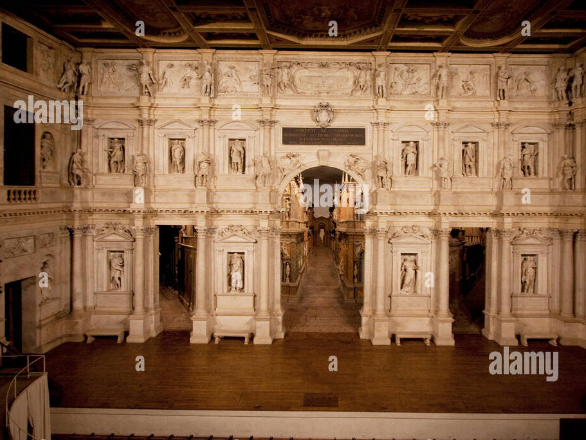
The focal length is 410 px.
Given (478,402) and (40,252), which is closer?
(478,402)

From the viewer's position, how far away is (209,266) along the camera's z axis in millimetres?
15886

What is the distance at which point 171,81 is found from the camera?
16117 mm

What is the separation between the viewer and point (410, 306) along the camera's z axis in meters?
15.2

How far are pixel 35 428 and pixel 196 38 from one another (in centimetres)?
1234

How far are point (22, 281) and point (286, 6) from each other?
40.9 ft

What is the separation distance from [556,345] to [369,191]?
8842mm

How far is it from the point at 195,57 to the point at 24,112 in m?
5.87

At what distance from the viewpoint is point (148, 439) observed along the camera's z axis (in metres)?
9.78

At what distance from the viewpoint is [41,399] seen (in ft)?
33.4

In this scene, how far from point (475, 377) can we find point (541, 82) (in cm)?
1104

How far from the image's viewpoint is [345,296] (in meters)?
21.9

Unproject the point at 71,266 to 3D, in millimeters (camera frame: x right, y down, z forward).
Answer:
(-8151, 1742, 16216)

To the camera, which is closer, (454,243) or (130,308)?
(130,308)

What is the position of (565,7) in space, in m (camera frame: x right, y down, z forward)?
(7.90, -6.16, 11.30)

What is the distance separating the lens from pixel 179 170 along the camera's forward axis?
16158 millimetres

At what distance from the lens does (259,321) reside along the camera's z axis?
50.4 ft

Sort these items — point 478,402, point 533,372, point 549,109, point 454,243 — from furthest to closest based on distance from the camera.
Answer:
point 454,243 > point 549,109 > point 533,372 > point 478,402

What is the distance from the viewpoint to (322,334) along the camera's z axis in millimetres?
15966

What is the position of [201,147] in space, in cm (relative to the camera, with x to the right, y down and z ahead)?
(-337, -268, 1586)

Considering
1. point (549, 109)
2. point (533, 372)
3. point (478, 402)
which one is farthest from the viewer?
point (549, 109)

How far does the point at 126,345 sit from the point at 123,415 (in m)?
5.12

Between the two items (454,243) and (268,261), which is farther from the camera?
(454,243)
